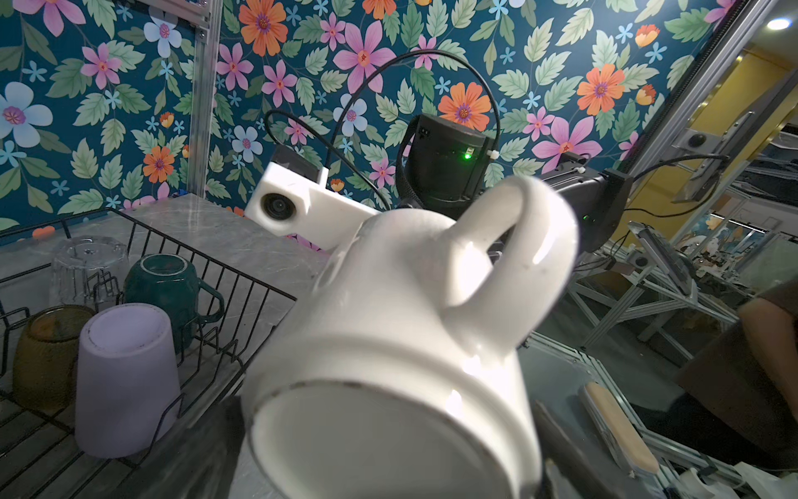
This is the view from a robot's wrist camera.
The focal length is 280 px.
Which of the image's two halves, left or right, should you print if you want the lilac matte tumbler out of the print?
Right.
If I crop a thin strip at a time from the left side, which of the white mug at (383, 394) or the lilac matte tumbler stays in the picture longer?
The white mug.
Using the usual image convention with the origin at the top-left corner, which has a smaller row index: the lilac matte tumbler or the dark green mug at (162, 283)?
The dark green mug.
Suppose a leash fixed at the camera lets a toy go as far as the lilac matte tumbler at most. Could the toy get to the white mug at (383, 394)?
Yes.
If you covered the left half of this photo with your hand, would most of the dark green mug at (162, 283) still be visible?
No.
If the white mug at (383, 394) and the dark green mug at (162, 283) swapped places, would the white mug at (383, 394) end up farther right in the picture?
No.
